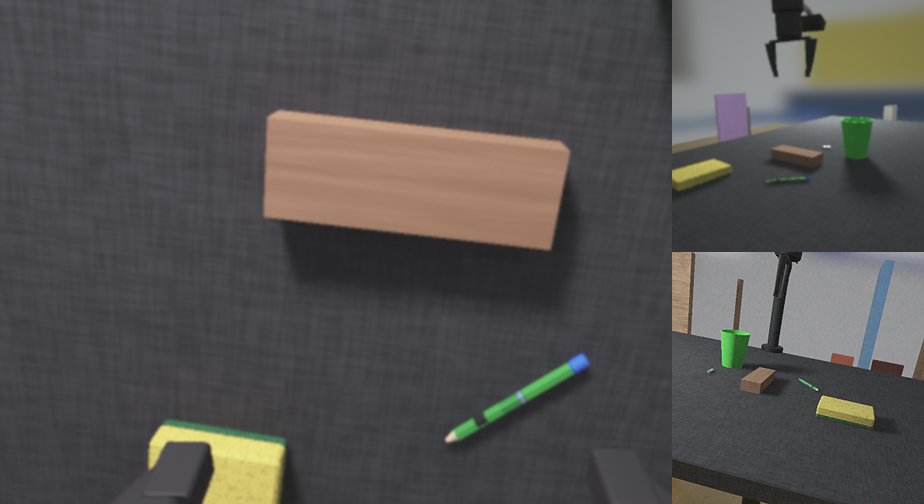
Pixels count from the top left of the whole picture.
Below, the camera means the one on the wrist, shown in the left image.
**Is the block at (414, 180) more in the foreground than the pencil at (519, 398)?**
Yes.

**Report the point-to-point distance between the block at (414, 180) and the pencil at (519, 398). In millimetres, please. Use a full sentence.**
The 3D distance between the block at (414, 180) and the pencil at (519, 398) comes to 136 millimeters.

**Can you tell how far the spot at pixel (404, 464) is from the camera, in millimetres? Use a full sentence.**
The distance between the lens and the spot at pixel (404, 464) is 393 millimeters.

